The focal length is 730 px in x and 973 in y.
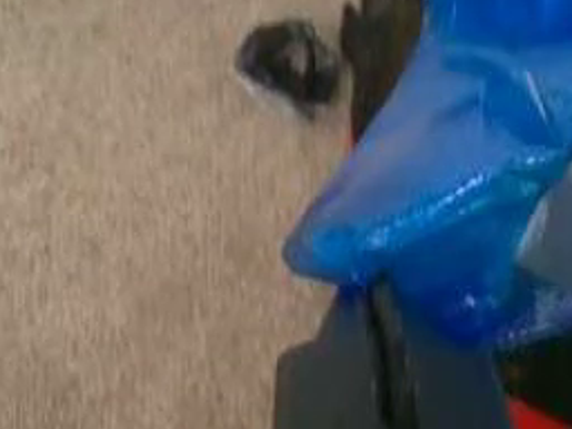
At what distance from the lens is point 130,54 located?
52.5 cm

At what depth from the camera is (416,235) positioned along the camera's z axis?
0.124 meters

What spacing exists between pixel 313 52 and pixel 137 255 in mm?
171

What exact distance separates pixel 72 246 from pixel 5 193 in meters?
0.054

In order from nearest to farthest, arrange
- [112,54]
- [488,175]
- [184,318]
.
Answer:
[488,175] < [184,318] < [112,54]

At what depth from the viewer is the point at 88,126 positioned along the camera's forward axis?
0.492 metres

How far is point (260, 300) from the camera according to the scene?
441 millimetres

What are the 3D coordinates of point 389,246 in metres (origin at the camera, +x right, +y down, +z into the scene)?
(0.018, 0.005, 0.127)

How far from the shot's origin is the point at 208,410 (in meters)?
0.406

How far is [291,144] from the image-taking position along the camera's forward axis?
49.9 cm

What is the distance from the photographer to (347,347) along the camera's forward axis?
0.390 ft

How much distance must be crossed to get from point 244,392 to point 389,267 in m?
0.296

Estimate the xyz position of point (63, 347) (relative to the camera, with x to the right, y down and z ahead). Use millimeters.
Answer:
(-127, 58, 416)

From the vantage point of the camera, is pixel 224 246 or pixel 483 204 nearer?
pixel 483 204

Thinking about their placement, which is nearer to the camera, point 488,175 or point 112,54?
point 488,175

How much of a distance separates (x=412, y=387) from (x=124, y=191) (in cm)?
38.5

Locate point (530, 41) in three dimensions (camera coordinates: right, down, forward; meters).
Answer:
(0.040, -0.021, 0.120)

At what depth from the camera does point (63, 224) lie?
0.456 meters

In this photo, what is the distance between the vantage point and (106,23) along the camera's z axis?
1.758 feet

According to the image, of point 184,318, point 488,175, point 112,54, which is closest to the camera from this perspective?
point 488,175

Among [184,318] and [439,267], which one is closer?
[439,267]

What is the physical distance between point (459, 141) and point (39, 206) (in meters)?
0.383

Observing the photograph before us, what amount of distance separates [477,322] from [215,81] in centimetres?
41.1
